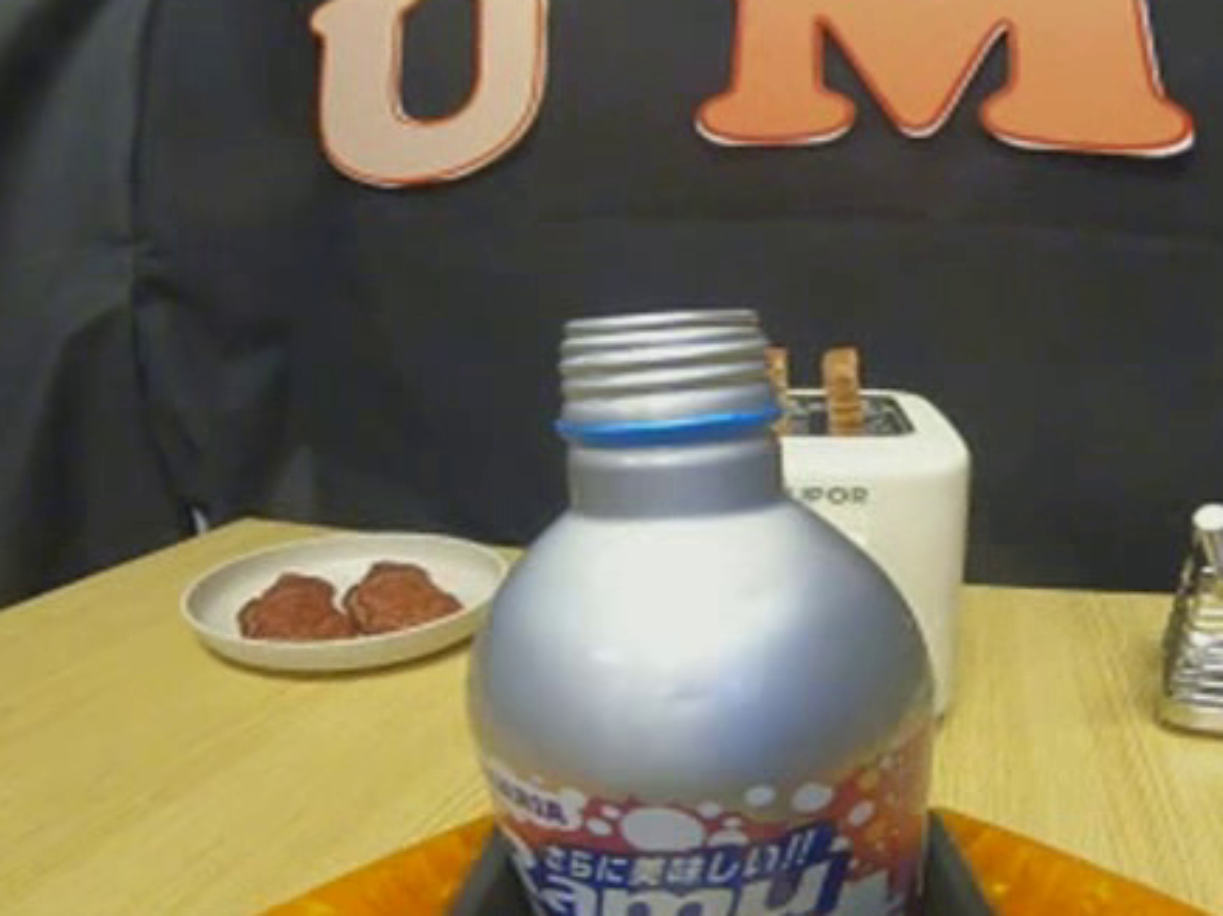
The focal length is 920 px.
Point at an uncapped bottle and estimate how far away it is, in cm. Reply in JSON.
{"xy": [705, 728], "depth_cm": 10.3}
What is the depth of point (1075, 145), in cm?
56.5
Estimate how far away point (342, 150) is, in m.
0.741
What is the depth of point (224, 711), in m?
0.452
